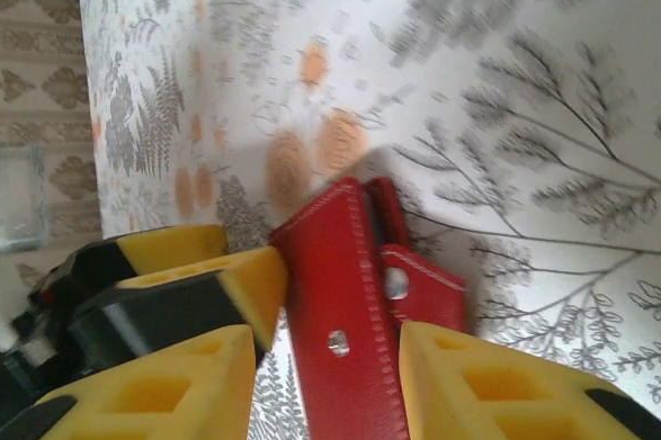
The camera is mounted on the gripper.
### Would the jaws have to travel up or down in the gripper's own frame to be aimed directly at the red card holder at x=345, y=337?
Down

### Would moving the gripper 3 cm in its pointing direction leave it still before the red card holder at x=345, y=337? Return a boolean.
True

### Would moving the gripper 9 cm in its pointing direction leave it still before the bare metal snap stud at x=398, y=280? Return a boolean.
False

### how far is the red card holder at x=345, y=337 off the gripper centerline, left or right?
0.7 cm right

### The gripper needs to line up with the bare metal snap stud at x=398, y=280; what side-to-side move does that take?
2.2 cm right

